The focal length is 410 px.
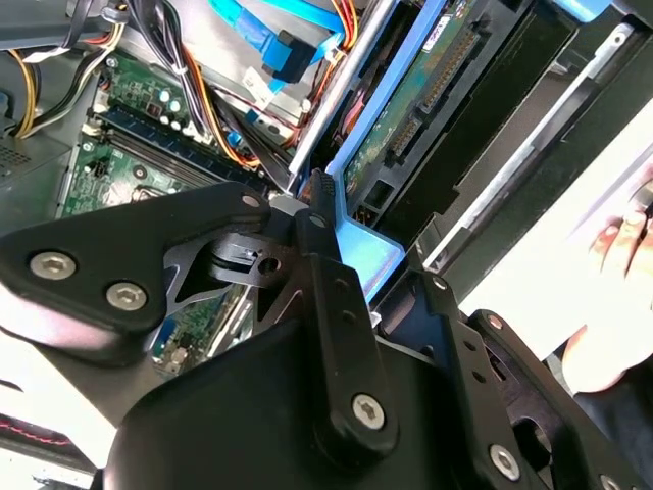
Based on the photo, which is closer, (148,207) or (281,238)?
(148,207)

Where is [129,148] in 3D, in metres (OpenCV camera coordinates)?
(-0.156, -0.074, 0.319)

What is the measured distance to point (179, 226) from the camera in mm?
90

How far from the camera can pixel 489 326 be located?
0.116m

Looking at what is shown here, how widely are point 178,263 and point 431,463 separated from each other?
0.214ft

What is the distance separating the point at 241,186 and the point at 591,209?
1.205 ft

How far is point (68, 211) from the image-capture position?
1.163ft

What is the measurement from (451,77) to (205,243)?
99mm

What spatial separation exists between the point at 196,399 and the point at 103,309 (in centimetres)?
2.1

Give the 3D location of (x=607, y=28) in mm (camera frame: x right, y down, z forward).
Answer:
(101, -77, 144)

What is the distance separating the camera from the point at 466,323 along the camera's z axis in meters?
0.121

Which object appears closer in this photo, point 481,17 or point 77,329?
point 77,329

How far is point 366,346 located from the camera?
7.7 cm

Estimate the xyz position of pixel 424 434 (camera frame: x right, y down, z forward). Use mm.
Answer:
(18, 35, 74)

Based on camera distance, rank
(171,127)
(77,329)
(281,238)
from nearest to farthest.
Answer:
1. (77,329)
2. (281,238)
3. (171,127)

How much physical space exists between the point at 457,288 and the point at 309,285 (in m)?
0.127

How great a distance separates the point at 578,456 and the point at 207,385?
77mm

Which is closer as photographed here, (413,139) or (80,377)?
(80,377)

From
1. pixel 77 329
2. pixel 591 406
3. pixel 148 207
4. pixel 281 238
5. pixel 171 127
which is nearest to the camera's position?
pixel 77 329

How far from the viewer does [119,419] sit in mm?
61

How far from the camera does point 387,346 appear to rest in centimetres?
9.2

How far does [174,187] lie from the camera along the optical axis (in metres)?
0.340

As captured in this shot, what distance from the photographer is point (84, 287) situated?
2.60 inches
